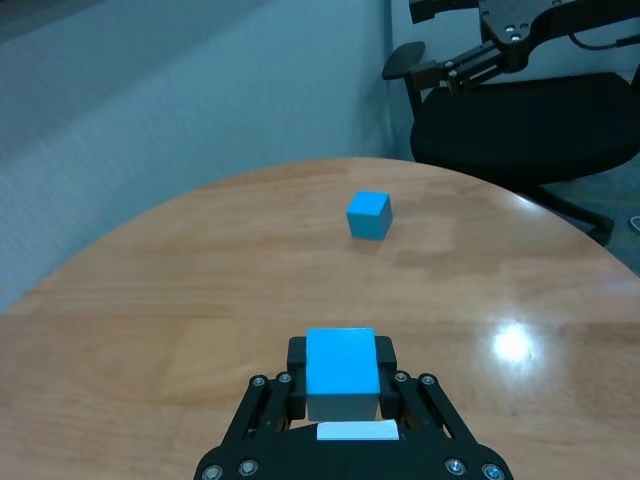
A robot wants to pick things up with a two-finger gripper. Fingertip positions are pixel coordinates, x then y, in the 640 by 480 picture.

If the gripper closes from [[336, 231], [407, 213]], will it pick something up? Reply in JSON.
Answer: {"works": true}

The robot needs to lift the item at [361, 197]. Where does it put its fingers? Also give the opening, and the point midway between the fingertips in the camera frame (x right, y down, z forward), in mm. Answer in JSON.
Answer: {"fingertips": [[345, 220], [400, 225]], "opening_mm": 53, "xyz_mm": [51, -19, 354]}

